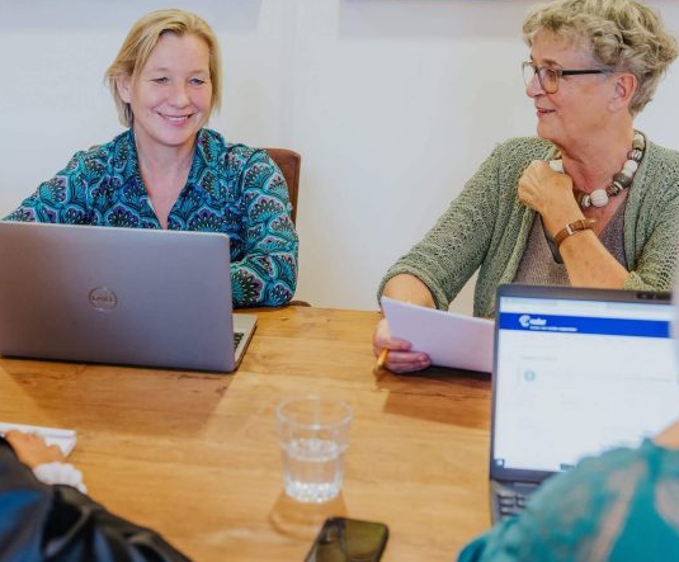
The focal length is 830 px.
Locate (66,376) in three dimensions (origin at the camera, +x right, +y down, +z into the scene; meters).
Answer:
(-0.42, 0.14, 1.28)

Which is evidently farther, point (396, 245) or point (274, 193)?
point (396, 245)

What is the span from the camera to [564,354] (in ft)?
3.23

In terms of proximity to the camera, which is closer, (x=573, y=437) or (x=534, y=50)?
(x=573, y=437)

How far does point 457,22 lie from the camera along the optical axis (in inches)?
92.6

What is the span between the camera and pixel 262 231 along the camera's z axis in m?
1.80

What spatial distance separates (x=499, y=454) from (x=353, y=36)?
1705 millimetres

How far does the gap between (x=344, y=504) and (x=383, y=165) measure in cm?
169

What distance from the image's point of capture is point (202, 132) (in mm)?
1964

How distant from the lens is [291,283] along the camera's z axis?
1683mm

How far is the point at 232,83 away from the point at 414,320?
148 centimetres

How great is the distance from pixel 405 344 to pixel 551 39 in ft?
2.48

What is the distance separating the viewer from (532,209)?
173cm

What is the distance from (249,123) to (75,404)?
1.51 meters

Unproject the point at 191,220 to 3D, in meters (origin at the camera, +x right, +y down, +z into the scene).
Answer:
(-0.34, -0.14, 1.90)

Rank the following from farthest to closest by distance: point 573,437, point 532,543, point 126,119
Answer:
point 126,119 → point 573,437 → point 532,543

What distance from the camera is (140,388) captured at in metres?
1.24

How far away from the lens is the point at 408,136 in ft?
8.13

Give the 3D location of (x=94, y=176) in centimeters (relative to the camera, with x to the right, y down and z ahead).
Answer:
(-55, -23, 187)

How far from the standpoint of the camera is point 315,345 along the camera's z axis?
1434mm

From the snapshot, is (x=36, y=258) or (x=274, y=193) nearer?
(x=36, y=258)

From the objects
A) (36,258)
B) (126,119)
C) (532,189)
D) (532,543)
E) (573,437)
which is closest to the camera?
(532,543)

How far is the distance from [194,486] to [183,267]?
0.34 meters
